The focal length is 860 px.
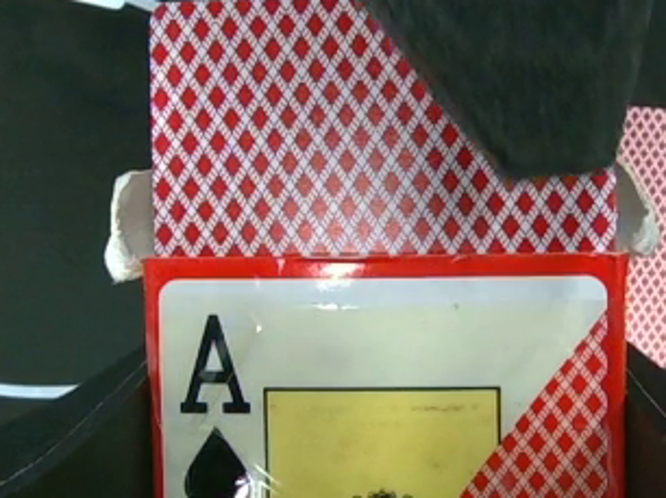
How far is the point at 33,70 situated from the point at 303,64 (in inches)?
8.89

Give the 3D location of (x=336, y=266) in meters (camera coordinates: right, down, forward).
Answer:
(0.001, 0.002, 0.113)

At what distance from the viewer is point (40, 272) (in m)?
0.317

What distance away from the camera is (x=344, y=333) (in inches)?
4.43

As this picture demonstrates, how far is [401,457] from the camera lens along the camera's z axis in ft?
0.367

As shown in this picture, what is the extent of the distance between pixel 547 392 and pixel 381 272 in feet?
0.087

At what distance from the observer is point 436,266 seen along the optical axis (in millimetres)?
110

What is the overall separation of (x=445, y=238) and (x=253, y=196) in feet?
0.086

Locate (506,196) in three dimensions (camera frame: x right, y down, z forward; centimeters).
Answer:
(2.3, -0.7, 11.1)

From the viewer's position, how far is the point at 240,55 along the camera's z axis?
0.385 ft

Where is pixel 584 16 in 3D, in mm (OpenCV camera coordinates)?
(23, -21, 75)

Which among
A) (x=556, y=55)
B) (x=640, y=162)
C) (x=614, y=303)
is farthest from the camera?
(x=640, y=162)

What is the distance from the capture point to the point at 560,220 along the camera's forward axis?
0.358ft

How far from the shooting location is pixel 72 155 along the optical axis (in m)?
0.313

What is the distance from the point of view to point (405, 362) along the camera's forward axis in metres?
0.111

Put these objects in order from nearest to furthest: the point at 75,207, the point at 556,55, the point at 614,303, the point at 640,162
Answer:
the point at 556,55 < the point at 614,303 < the point at 640,162 < the point at 75,207

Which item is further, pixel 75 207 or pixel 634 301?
pixel 75 207

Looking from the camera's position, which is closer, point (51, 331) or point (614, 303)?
point (614, 303)

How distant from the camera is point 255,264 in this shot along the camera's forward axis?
11.5 cm

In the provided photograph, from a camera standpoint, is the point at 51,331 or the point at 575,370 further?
the point at 51,331

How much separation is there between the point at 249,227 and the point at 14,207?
22.6cm

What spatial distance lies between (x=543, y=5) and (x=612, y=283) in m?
0.045

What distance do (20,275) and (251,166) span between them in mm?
226
